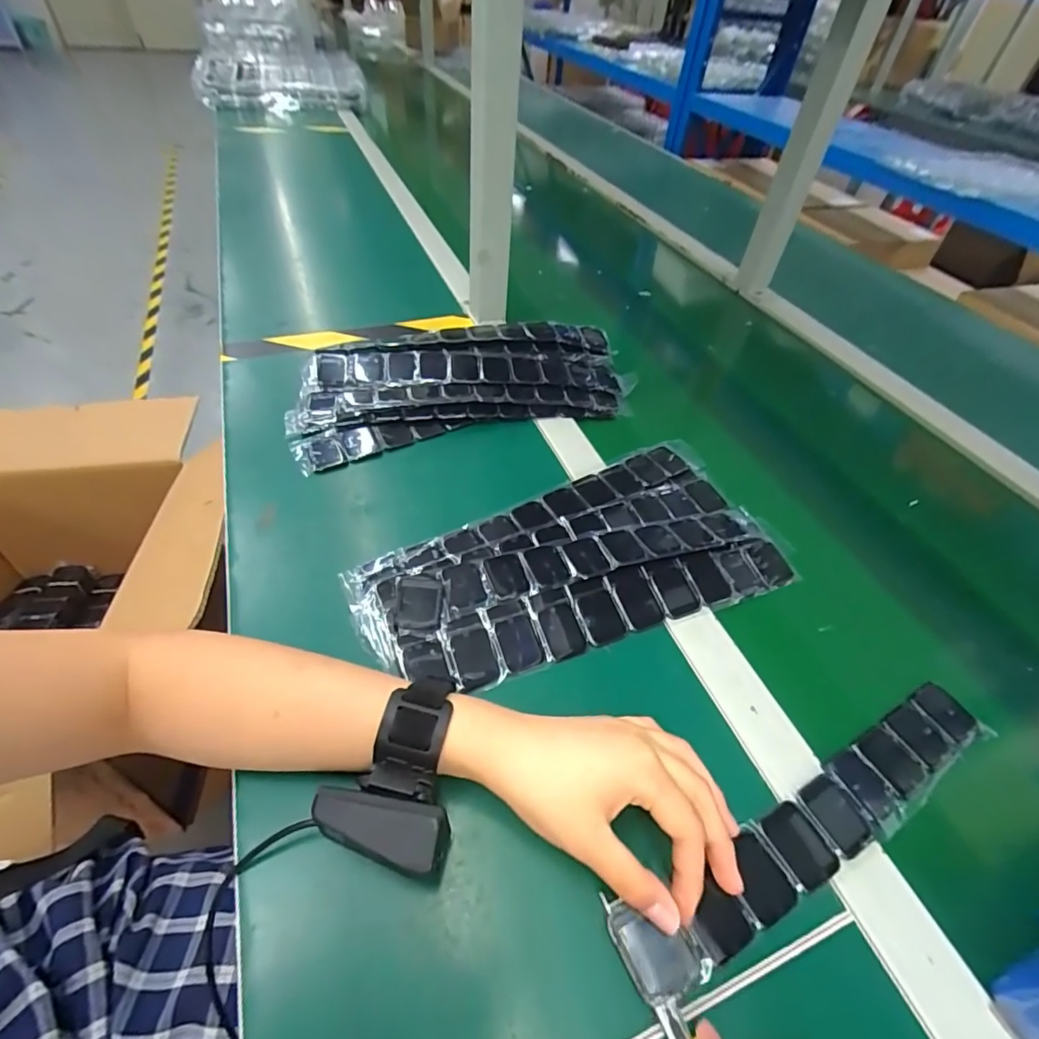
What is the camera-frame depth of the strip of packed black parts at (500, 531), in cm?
45.7
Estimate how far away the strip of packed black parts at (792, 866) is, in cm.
30.9
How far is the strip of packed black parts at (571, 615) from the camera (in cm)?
39.3
